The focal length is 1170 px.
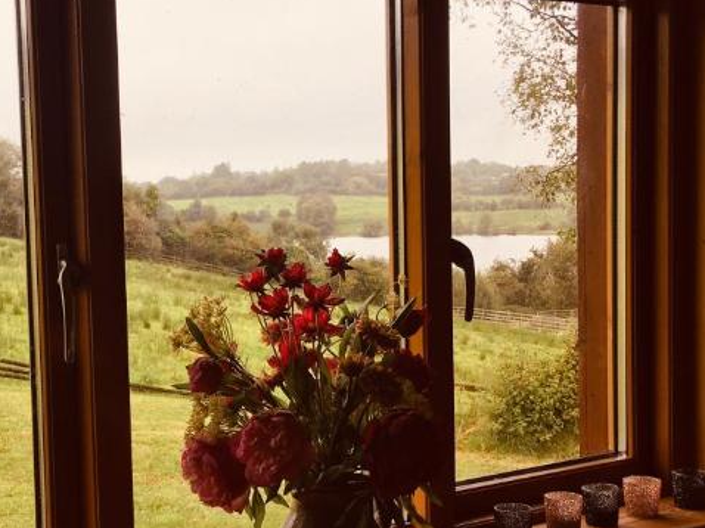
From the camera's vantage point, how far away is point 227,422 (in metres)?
1.69

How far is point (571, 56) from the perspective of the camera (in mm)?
2374

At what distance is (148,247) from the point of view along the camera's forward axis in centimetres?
181

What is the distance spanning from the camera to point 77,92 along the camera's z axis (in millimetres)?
1653

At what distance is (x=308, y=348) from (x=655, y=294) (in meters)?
1.03

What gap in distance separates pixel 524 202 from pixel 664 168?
34 centimetres

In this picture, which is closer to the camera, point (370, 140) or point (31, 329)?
point (31, 329)

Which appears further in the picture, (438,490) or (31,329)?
(438,490)

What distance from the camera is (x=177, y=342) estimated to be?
1.70 meters

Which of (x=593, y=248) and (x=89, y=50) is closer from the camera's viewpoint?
(x=89, y=50)

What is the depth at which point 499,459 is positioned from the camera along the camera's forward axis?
226 cm

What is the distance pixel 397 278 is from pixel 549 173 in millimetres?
457

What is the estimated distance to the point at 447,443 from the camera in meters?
2.08

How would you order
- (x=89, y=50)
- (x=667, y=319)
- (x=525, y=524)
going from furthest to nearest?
1. (x=667, y=319)
2. (x=525, y=524)
3. (x=89, y=50)

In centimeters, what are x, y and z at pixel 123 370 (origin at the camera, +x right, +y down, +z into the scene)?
(-34, 16, 170)

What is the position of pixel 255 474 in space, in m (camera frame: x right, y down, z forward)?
(-0.13, 0.29, 1.61)

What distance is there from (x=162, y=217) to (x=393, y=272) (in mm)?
457

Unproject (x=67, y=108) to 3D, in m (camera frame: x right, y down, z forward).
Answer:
(-0.41, -0.22, 1.67)

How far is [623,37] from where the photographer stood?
245 centimetres

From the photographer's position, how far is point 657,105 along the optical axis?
2462 millimetres

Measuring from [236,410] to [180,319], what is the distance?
0.23 metres

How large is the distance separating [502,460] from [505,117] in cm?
66

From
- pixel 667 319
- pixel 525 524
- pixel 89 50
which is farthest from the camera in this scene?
pixel 667 319
